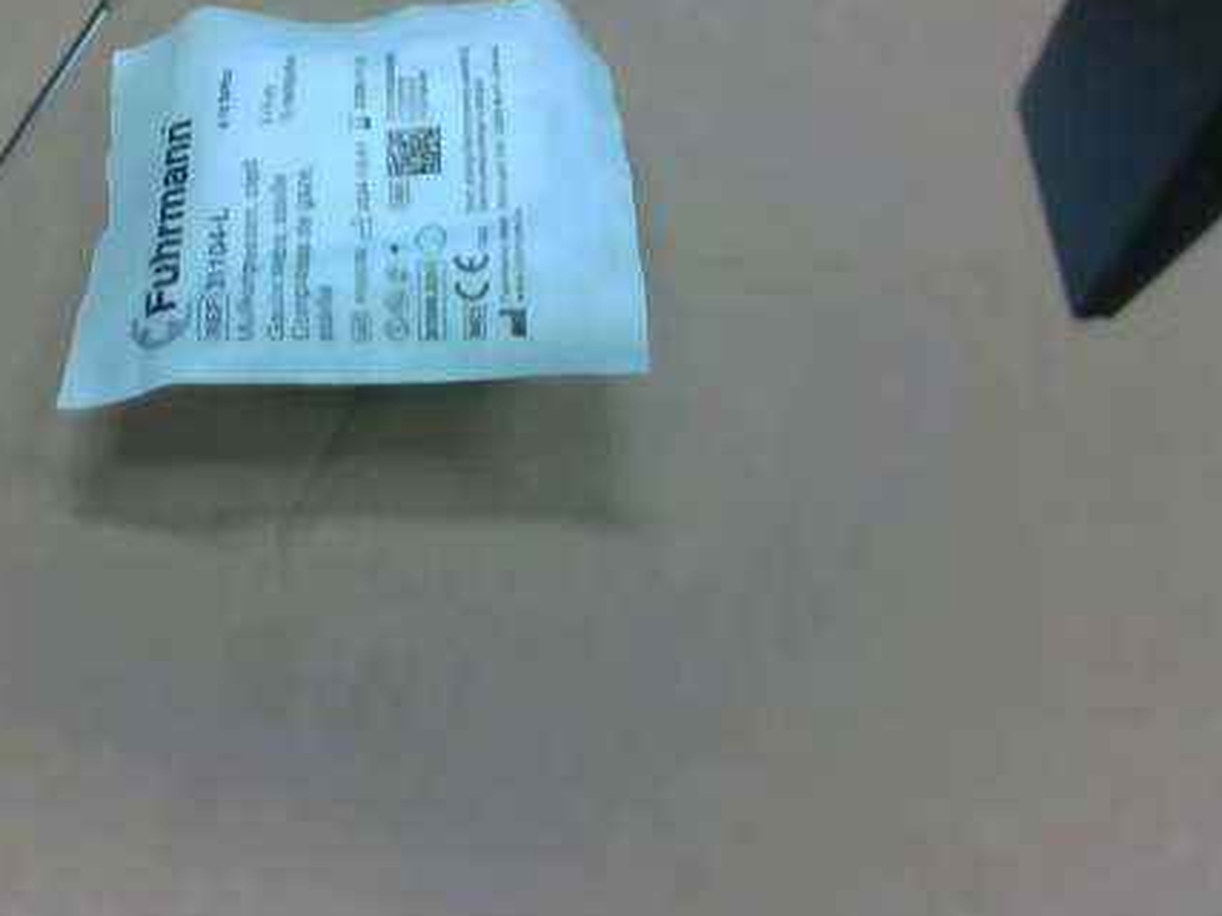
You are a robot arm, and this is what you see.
In reality, the plainer translucent white packet is 80 millimeters wide.
